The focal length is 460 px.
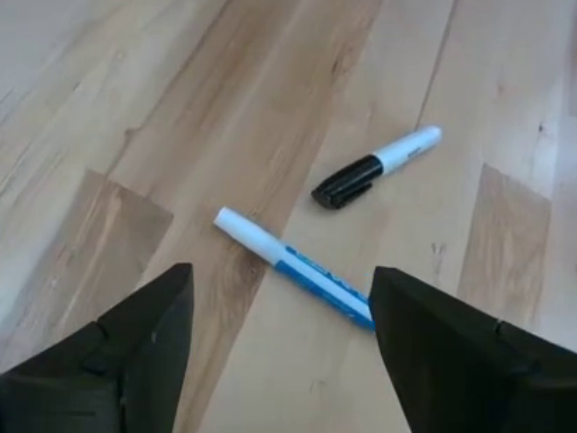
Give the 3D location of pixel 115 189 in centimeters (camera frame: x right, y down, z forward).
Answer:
(-7.0, -1.1, 17.8)

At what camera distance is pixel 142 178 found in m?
0.18

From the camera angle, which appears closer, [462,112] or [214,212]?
[214,212]

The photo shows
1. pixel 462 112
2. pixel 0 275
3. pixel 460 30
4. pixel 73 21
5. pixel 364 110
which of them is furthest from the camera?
pixel 460 30

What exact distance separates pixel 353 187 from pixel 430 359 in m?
0.13

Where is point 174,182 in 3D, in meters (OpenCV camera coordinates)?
(-0.049, -0.014, 0.188)

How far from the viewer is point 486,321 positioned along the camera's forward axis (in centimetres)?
8.0

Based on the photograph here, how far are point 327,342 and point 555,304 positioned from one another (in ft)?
0.42

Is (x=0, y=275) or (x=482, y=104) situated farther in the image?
(x=482, y=104)

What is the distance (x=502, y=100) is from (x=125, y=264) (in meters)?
0.24

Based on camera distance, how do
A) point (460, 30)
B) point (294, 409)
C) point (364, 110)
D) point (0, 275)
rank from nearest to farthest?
point (0, 275) < point (294, 409) < point (364, 110) < point (460, 30)

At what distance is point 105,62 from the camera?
0.20 metres

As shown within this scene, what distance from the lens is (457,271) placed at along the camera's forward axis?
22.5 cm

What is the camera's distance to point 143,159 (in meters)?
0.19

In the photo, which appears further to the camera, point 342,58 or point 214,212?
point 342,58

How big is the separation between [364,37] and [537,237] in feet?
0.47

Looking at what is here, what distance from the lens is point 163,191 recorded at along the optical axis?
0.18 m

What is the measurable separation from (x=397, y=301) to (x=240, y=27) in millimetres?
187

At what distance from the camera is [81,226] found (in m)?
0.17

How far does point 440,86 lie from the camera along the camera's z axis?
10.69 inches

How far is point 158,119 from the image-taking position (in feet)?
0.64

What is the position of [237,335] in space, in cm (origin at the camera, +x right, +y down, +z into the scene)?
(-2.0, 4.6, 17.5)

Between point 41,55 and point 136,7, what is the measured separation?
5.4 cm
